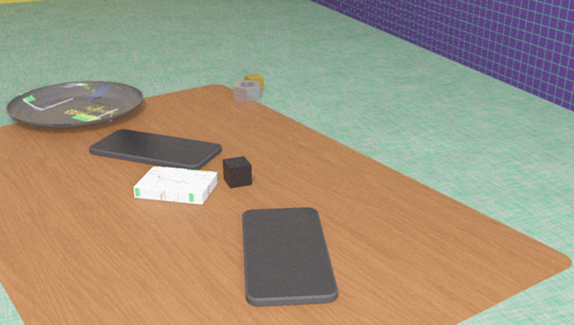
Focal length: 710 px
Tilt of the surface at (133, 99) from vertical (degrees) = 68
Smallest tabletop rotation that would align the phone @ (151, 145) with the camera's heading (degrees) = 68
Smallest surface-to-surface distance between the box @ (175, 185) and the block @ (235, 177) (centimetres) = 0.8
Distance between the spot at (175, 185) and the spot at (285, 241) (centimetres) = 15.8
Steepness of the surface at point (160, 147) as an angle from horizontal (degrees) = 0
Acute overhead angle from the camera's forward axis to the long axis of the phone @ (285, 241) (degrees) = 4
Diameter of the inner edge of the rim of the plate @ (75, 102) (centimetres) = 18.1
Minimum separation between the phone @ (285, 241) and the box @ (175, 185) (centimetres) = 5.3
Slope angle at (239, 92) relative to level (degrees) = 90
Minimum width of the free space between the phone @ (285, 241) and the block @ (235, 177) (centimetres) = 6.6
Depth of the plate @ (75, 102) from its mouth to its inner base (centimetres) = 1.5
